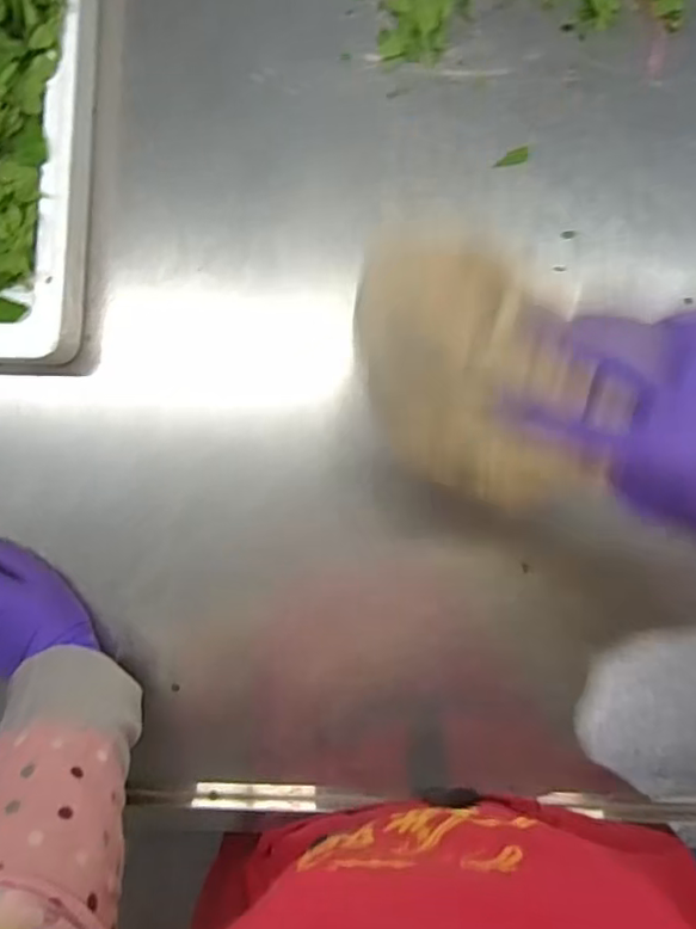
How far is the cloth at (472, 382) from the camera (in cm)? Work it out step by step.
Endpoints: (475, 241), (477, 503)
Actual size ≈ 14.0 cm
Size in the image = √((477 − 475)² + (503 − 241)²) = 262 px
Focal length ≈ 690 px
Depth = focal length × actual size ÷ size in the image = 690 × 14.0 ÷ 262 = 36.9 cm
